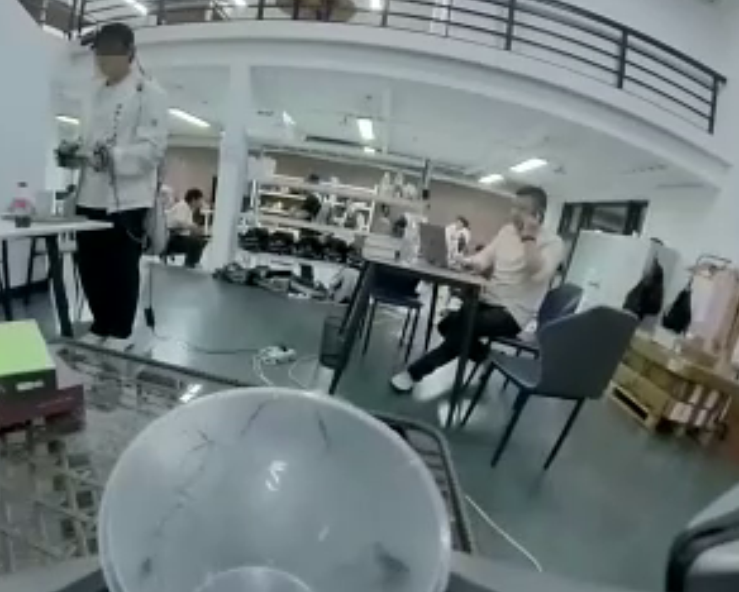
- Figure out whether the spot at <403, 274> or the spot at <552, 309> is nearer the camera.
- the spot at <403, 274>
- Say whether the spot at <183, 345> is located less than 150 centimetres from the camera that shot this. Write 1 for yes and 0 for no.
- 0
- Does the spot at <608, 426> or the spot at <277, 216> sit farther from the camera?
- the spot at <277, 216>
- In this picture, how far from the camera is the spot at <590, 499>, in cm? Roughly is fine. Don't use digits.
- one hundred sixty-two centimetres
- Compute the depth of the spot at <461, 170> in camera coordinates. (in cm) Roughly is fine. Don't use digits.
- five hundred forty-eight centimetres
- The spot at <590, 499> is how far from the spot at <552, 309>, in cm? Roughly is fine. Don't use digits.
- one hundred seven centimetres
